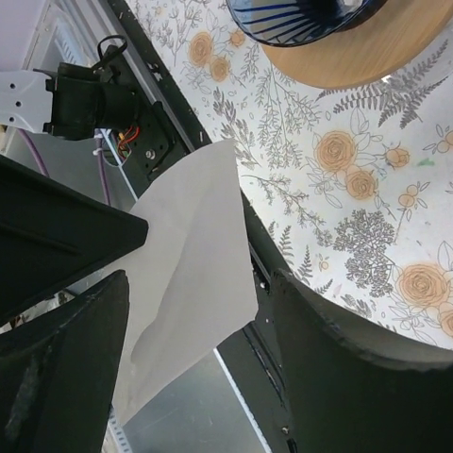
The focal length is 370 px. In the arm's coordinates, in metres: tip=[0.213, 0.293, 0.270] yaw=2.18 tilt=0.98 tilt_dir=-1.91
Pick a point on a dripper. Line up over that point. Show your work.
Dripper: at (301, 17)
Going straight down, the gripper lands at: (384, 222)
Error right in the image ≈ -0.007 m
Error up in the image ≈ 0.132 m
Image right, in the arm's axes = (cos(yaw), sin(yaw)) = (cos(2.18), sin(2.18)) = (-0.572, 0.820)
Image up, in the arm's axes = (-sin(yaw), cos(yaw)) = (-0.820, -0.572)
Move = error right × image right + error up × image up = -0.007 × (-0.572, 0.820) + 0.132 × (-0.820, -0.572) = (-0.104, -0.081) m
Goal = tip + move = (0.213, 0.293) + (-0.104, -0.081) = (0.109, 0.212) m
Distance to move = √((-0.104)² + (-0.081)²) = 0.132 m
Lined up already (within 0.02 m)? 0.132 ≥ 0.02, so no
